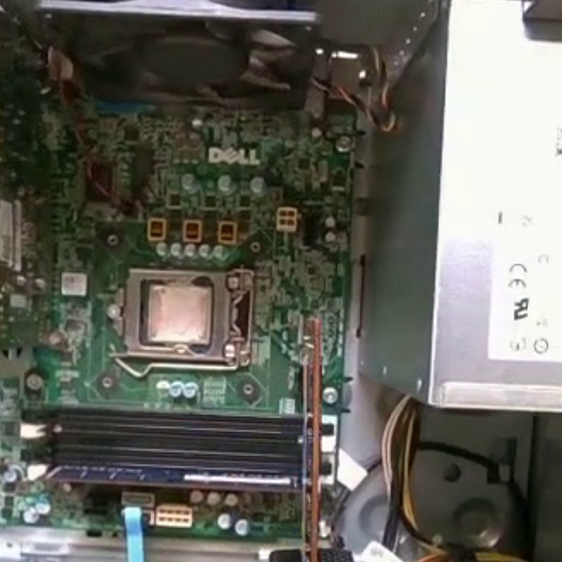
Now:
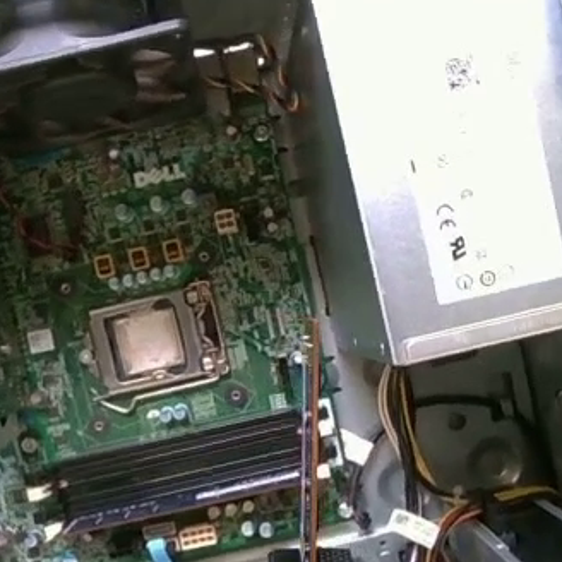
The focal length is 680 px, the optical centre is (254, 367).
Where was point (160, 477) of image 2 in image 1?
[154, 448]
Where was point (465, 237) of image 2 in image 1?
[530, 300]
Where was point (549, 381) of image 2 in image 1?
[555, 458]
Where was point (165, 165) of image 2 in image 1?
[242, 148]
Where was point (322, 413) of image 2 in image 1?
[326, 430]
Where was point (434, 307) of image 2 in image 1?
[482, 359]
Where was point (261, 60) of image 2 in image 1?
[363, 74]
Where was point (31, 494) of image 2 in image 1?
[24, 430]
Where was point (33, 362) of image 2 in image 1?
[60, 302]
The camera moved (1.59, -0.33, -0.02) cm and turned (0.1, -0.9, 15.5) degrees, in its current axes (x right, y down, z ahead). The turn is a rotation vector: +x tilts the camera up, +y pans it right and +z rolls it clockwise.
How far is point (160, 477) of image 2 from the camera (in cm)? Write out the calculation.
In image 1: (154, 448)
Lens distortion: small
With the camera's turn undone = (154, 448) rotated by (-0.1, 0.9, -15.5) degrees = (190, 471)
Disparity in x = 190 − 160 = 30 px
Pixels from centre = 190 − 254 = -64 px
Depth = (focal length × move right − pixels from centre × move ahead) ÷ disparity = (680 × 1.59 − (-64) × (-0.02)) ÷ 30 = (1081.2 − 1.28) ÷ 30 = 1079.92 ÷ 30 = 36.0 cm
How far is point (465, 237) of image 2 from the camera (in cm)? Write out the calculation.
In image 1: (530, 300)
Lens distortion: small
With the camera's turn undone = (530, 300) rotated by (-0.1, 0.9, -15.5) degrees = (514, 228)
Disparity in x = 514 − 465 = 49 px
Pixels from centre = 514 − 254 = 260 px
Depth = (focal length × move right − pixels from centre × move ahead) ÷ disparity = (680 × 1.59 − 260 × (-0.02)) ÷ 49 = (1081.2 − (-5.2)) ÷ 49 = 1086.4 ÷ 49 = 22.2 cm
